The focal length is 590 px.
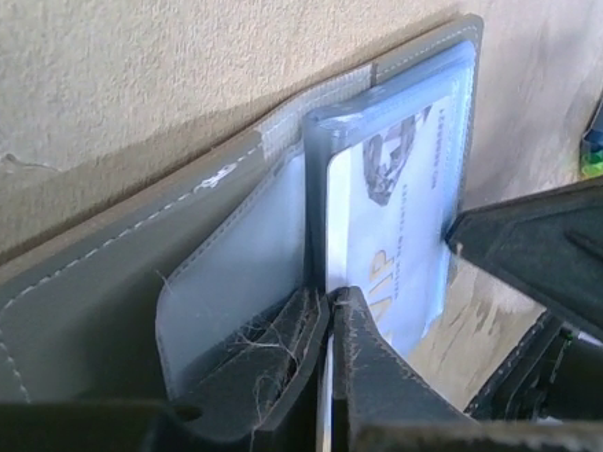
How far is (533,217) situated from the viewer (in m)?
0.18

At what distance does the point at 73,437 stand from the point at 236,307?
0.302 feet

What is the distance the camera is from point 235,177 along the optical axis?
0.12 metres

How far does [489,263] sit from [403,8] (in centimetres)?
8.3

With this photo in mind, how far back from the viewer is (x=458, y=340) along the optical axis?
0.28 meters

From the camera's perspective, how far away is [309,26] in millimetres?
126

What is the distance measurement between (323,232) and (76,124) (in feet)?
0.20

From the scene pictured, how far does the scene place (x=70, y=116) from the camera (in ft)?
0.30

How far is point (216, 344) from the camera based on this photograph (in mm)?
123

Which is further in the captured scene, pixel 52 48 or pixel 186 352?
pixel 186 352

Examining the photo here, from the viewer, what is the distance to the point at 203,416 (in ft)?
0.24

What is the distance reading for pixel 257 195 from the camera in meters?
0.12

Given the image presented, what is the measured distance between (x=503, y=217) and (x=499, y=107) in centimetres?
6.9

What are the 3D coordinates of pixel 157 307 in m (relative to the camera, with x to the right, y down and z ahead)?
(-0.026, 0.014, 0.110)

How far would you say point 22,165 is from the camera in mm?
88

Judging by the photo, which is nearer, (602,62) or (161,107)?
(161,107)

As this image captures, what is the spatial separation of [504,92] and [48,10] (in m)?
0.19

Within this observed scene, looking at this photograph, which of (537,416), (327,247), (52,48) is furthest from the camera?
(537,416)

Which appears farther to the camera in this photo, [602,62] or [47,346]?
[602,62]

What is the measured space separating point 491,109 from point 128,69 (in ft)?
0.54

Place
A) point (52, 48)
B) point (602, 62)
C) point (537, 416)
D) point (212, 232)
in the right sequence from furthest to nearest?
point (537, 416), point (602, 62), point (212, 232), point (52, 48)

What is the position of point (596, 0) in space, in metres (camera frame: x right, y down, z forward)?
(0.160, -0.122, 0.300)

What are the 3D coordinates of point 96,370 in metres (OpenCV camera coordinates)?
(-0.034, 0.024, 0.105)
